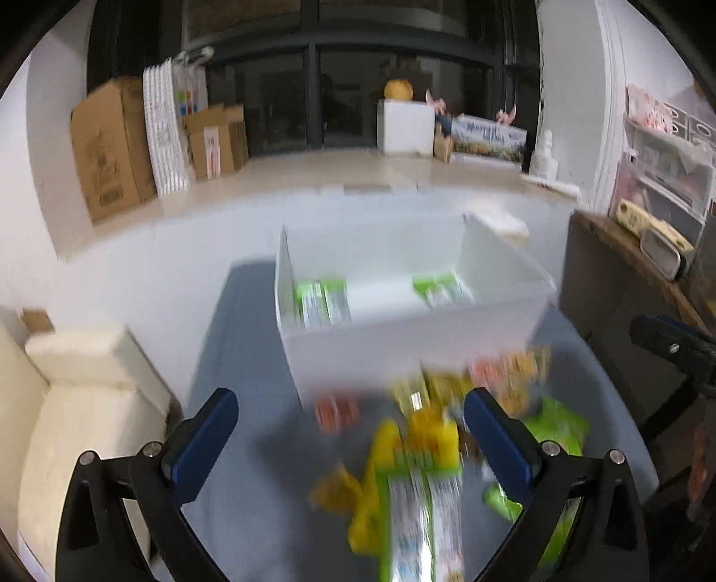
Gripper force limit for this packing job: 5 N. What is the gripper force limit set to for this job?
The gripper force limit is set to 5 N.
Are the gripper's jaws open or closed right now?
The gripper is open, with a wide gap between its two fingers.
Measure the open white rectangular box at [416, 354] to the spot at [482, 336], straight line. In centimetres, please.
approx. 7.4 cm
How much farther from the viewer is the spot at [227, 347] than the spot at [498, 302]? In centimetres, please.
approx. 11.3 cm
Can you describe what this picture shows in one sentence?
A gripper with blue pads hovers over a grey table holding an open white box and a scatter of colorful packets, with a cardboard-box-lined window ledge behind.
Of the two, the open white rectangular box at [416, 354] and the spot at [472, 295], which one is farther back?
the spot at [472, 295]
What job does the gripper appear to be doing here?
Sorting packets into a white box
